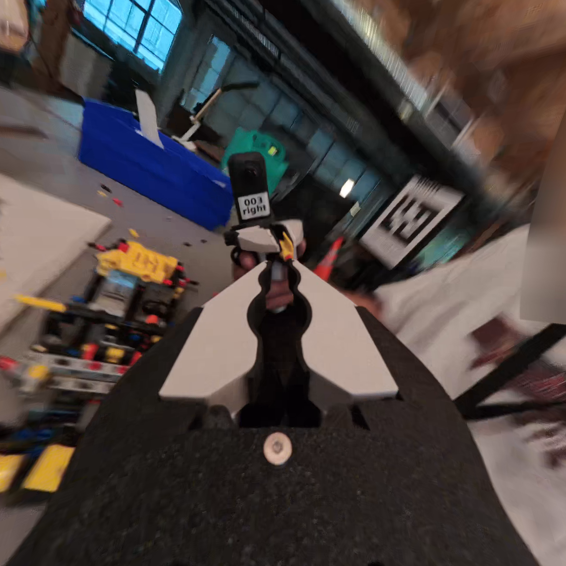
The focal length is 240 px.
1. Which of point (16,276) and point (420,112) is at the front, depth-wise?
point (16,276)
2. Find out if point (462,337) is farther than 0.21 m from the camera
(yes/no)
Yes
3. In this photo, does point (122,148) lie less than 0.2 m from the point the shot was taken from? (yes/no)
No
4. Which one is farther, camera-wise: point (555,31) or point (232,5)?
point (232,5)
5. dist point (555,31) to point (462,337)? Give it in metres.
4.11
